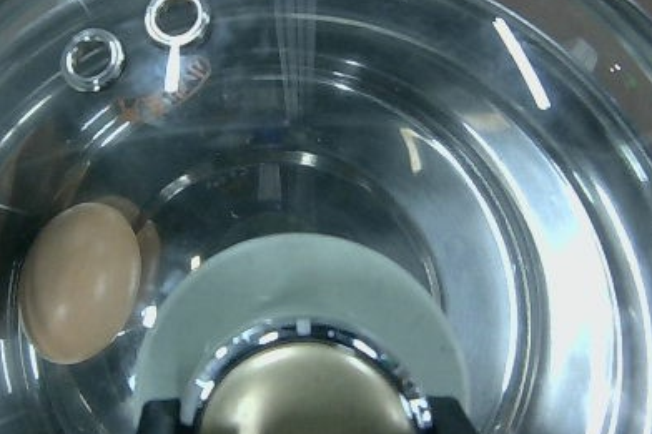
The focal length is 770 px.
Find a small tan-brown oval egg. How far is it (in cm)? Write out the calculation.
Pixel: (80, 271)
Opposite edges: (56, 362), (101, 205)
Size in the image = sqrt((101 - 56)**2 + (362 - 205)**2) = 163 px
True size ~ 5.6 cm
Distance = focal length * true size / size in the image = 770 * 5.6 / 163 = 26.5 cm
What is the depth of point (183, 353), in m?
0.156
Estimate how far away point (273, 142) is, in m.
0.268
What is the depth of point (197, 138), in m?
0.264
